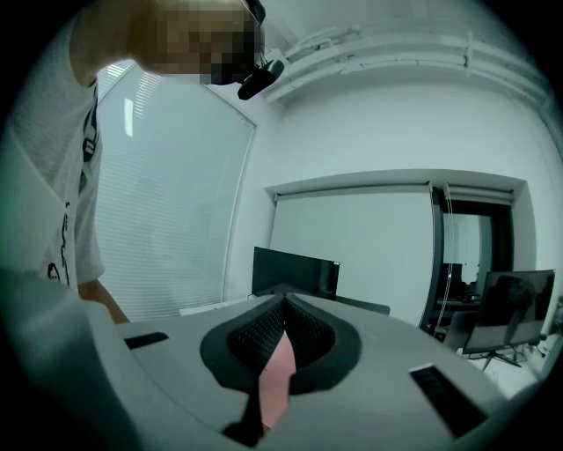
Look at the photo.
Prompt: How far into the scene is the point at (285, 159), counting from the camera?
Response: 127.2 centimetres.

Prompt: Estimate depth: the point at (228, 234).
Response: 108.4 centimetres.

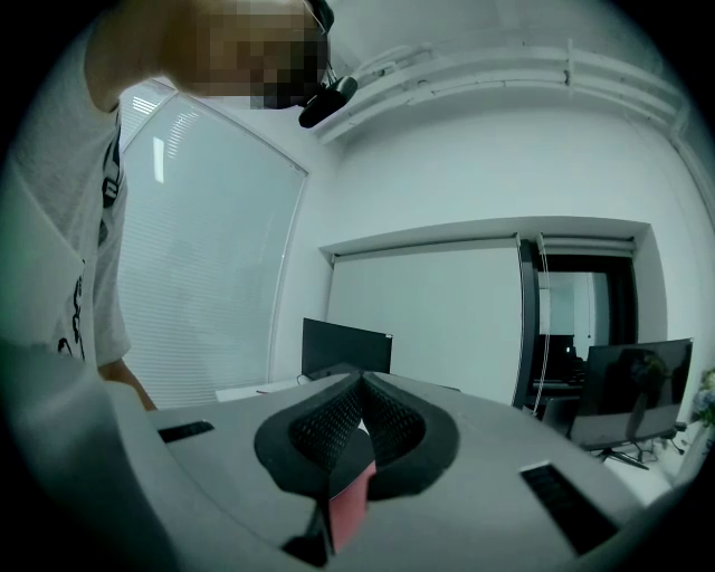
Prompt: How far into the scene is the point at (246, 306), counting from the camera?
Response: 97.7 centimetres.

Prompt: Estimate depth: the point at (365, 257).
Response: 128.1 centimetres.

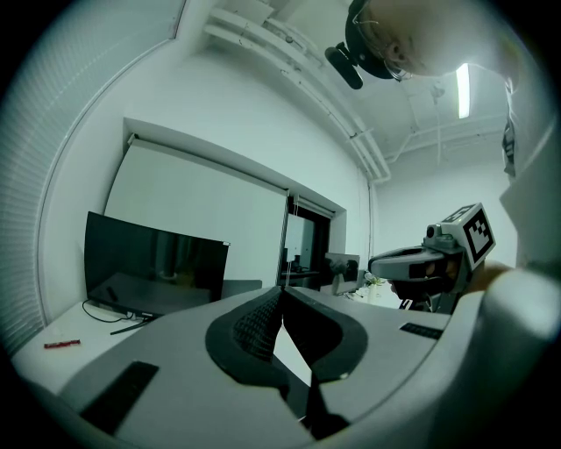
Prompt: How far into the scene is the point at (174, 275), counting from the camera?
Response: 42.1 centimetres.

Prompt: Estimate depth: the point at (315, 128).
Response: 148.8 centimetres.

